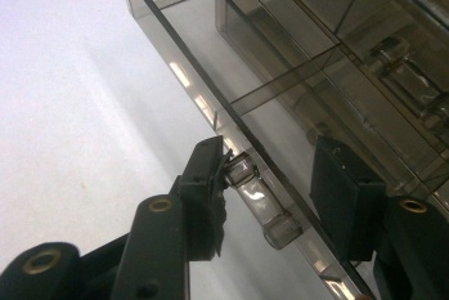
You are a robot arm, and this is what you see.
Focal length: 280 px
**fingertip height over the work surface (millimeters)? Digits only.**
53

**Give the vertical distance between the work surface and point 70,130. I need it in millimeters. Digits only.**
0

